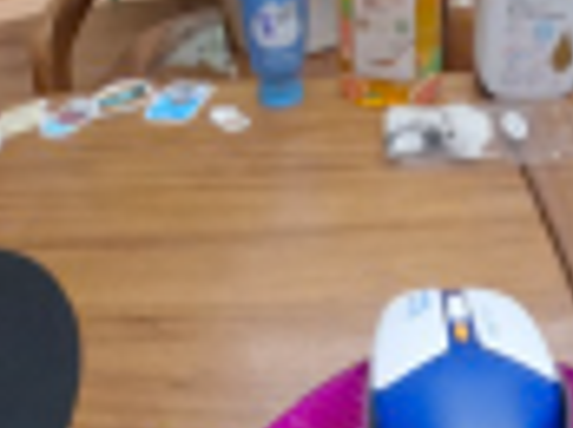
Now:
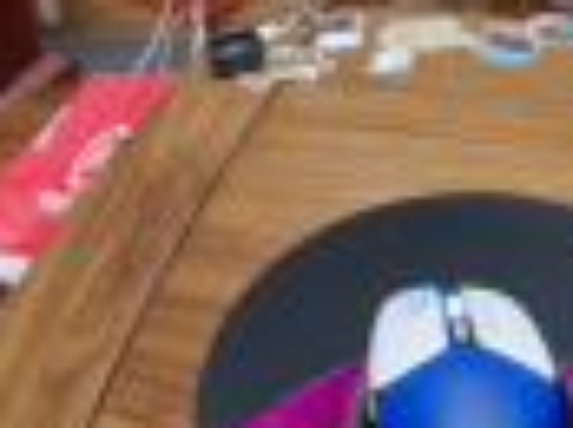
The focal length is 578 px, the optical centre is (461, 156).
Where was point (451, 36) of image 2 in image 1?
[35, 118]
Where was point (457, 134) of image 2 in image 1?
out of view
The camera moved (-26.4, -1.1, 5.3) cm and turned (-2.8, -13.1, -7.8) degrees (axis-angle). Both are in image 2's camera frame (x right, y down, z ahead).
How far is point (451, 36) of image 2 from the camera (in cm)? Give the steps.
Same point in image 1: (35, 118)
Lens distortion: too large to triangulate
Estimated depth ≈ 43.3 cm
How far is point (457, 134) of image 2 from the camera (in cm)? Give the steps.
Same point in image 1: out of view, so can't triangulate
Estimated depth ≈ 33.1 cm
